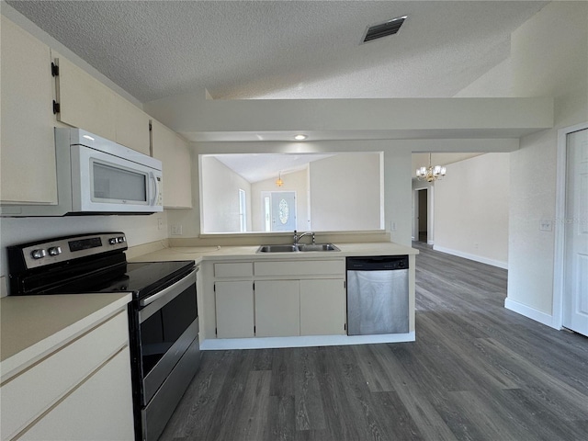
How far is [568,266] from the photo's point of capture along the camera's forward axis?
2578 mm

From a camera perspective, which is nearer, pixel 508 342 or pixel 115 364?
pixel 115 364

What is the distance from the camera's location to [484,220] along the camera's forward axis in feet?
18.8

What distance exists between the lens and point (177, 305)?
1.70 metres

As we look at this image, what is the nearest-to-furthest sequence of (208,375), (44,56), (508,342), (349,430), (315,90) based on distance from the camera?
(44,56) < (349,430) < (208,375) < (508,342) < (315,90)

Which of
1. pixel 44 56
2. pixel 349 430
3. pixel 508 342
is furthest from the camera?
pixel 508 342

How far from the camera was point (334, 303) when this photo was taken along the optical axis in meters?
2.35

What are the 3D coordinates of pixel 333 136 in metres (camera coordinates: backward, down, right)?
(-2.67, -0.89, 0.41)

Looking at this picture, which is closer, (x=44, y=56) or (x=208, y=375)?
(x=44, y=56)

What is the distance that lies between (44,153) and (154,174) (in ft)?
2.34

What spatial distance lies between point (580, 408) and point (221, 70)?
3.56 meters

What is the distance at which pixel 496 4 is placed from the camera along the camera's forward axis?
7.52ft

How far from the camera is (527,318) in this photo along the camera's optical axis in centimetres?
290

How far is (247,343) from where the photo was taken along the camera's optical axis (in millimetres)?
2373

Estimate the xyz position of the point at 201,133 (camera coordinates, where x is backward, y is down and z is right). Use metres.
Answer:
(-2.47, -0.85, -0.90)

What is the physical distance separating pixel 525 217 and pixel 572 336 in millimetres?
1287

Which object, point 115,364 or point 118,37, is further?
point 118,37

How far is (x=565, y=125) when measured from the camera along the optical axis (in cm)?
251

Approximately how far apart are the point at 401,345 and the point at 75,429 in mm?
2358

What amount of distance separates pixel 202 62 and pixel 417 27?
190 centimetres

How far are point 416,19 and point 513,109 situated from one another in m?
1.36

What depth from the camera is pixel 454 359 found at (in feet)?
7.02

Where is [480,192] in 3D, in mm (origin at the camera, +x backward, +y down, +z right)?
(-5781, -640, 4270)
